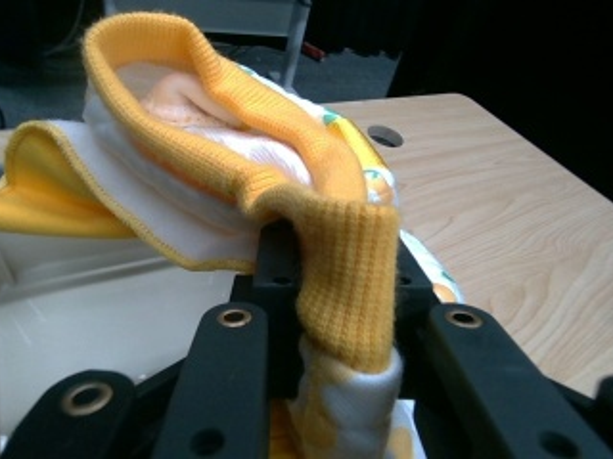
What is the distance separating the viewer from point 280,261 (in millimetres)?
88

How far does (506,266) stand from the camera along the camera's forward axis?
1.400 feet

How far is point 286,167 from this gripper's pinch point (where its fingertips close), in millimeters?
26

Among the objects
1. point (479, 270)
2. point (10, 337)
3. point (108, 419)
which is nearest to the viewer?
point (108, 419)

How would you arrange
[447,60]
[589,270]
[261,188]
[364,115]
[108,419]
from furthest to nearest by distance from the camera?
[447,60]
[364,115]
[589,270]
[261,188]
[108,419]

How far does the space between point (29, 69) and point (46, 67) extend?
0.211 ft

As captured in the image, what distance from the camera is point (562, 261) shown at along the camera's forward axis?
1.505ft

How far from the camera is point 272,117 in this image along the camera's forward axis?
4.87 inches

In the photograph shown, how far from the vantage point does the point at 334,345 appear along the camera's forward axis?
0.071 m

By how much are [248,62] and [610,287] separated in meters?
1.946

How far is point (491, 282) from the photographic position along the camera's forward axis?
404mm

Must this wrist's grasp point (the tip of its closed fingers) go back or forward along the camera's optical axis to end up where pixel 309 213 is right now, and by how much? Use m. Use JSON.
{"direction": "back", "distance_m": 0.039}

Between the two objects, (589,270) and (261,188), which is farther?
(589,270)

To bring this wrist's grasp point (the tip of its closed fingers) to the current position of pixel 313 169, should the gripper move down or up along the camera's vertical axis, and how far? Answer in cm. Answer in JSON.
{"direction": "up", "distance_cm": 2.4}

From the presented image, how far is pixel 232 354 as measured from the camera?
0.204 feet

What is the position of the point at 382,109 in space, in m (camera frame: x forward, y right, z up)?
(0.599, 0.107, 0.171)

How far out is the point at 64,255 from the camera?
0.908 feet

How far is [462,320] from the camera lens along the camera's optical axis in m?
0.075

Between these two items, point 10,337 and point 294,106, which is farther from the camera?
point 10,337

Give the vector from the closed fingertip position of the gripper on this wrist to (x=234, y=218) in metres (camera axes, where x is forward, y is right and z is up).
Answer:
(0.001, -0.023, 0.010)

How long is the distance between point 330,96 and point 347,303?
2082 mm

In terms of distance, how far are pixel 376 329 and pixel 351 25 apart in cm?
258.6

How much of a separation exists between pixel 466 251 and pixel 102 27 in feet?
1.283

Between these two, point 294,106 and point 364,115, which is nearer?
point 294,106

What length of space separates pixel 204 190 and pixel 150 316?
201mm

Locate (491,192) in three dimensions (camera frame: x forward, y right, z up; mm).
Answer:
(520, 225, 46)

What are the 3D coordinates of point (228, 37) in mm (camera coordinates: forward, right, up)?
(1716, -325, 804)
